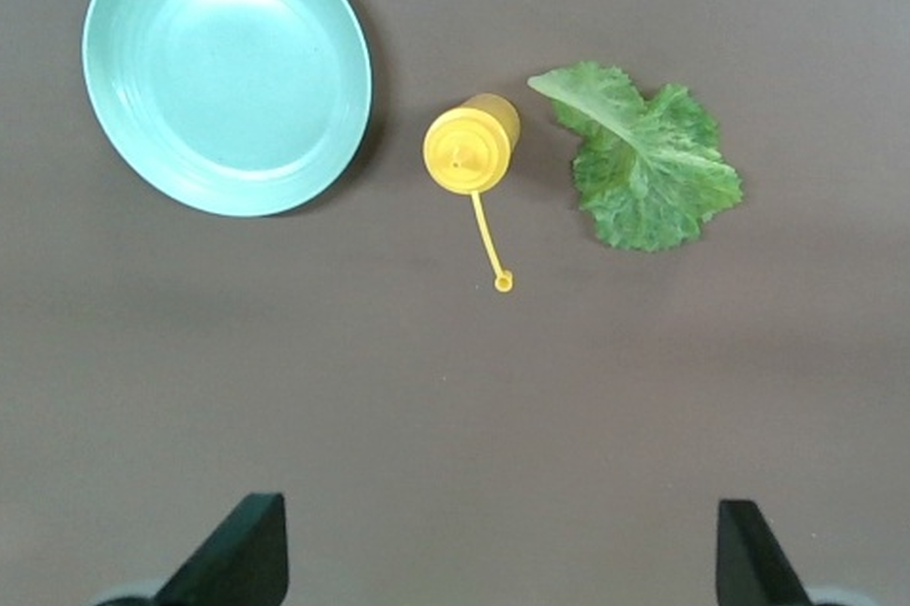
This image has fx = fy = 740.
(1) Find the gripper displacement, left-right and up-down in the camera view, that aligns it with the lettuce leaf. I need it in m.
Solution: Right: 0.083 metres, up: 0.068 metres
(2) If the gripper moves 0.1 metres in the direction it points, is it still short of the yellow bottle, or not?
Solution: Yep
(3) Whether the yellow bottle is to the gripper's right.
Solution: Nope
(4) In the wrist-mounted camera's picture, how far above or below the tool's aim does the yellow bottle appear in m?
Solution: Up: 0.090 metres
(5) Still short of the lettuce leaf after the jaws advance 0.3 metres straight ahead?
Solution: Yep
